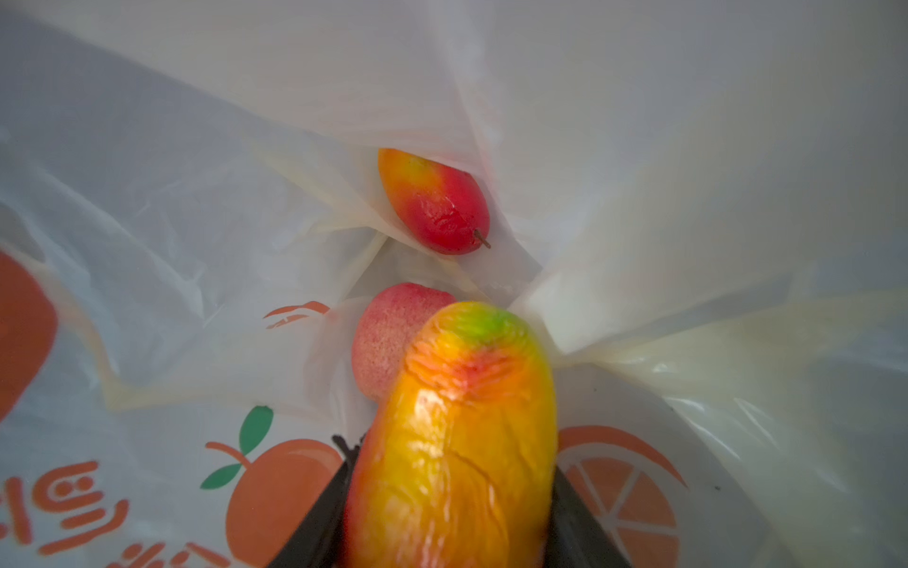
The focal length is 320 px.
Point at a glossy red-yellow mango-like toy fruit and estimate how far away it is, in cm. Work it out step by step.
Position in the image: (436, 198)
Endpoints: (419, 241), (444, 165)
Size in pixels = √((444 − 419)² + (241 − 165)²) = 80 px
Physical size ≈ 4.2 cm
Distance = focal length × physical size ÷ size in pixels = 320 × 4.2 ÷ 80 = 16.8 cm
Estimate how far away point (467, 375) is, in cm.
6.7
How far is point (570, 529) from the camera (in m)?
0.059
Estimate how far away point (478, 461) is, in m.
0.061
